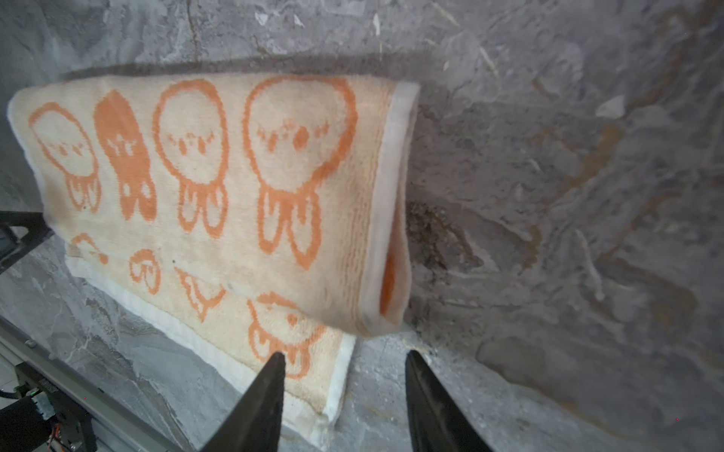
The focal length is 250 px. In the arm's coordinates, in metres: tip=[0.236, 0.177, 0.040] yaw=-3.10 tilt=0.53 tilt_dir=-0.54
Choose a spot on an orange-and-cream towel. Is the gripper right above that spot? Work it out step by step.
Orange-and-cream towel: pixel (222, 187)
Where the gripper would land: (367, 327)
Error right in the picture ~ -0.057 m
Error up in the picture ~ 0.060 m
Picture right, in the arm's axes = (cos(yaw), sin(yaw)) = (cos(-3.10), sin(-3.10)) = (-0.999, -0.042)
Picture up, in the arm's axes = (-sin(yaw), cos(yaw)) = (0.042, -0.999)
Move = error right * picture right + error up * picture up = -0.057 * (-0.999, -0.042) + 0.060 * (0.042, -0.999) = (0.059, -0.058) m
New position = tip + move = (0.236, 0.177) + (0.059, -0.058) = (0.295, 0.119) m
Length of the move = sqrt(0.059**2 + (-0.058)**2) = 0.083 m
Lined up (within 0.02 m)? 0.083 >= 0.02, so no
